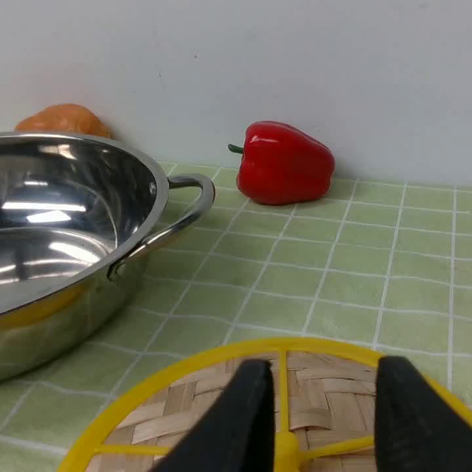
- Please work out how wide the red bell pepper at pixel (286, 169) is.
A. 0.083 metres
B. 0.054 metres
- A.
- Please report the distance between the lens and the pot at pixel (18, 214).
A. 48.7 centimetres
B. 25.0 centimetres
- A.
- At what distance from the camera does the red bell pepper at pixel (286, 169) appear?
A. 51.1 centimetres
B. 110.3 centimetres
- A.
